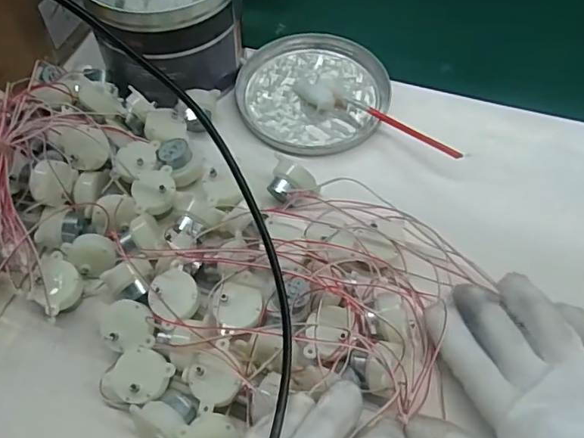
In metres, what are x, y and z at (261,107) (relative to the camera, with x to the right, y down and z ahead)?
(-0.028, -0.096, 0.450)

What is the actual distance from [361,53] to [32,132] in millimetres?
284

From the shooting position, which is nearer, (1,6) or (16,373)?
(16,373)

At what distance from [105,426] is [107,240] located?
118mm

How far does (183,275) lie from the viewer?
33.6cm

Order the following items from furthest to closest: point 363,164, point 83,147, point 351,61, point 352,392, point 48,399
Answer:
point 351,61 → point 363,164 → point 83,147 → point 48,399 → point 352,392

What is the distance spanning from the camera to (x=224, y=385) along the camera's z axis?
30.2 cm

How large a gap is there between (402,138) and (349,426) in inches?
9.52

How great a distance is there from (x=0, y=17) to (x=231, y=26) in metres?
0.179

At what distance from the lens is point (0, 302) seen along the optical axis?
1.124ft

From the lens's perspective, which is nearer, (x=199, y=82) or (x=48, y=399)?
(x=48, y=399)

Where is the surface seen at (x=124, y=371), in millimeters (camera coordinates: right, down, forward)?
(-101, 92, 305)

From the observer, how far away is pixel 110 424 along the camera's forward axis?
31.7 centimetres

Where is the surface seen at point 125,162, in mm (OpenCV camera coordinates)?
(-127, -43, 384)

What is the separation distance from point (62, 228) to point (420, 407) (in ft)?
0.862

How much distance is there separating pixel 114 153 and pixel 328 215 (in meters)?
0.169

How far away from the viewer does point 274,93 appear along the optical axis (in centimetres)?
45.7

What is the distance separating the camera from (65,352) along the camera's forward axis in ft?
1.107

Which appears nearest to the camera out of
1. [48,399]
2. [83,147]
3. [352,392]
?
[352,392]

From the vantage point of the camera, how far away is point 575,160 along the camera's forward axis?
42.8 cm

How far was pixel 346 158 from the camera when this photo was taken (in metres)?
0.427

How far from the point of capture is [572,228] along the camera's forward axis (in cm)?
40.0

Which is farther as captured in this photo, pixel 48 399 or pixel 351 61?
pixel 351 61
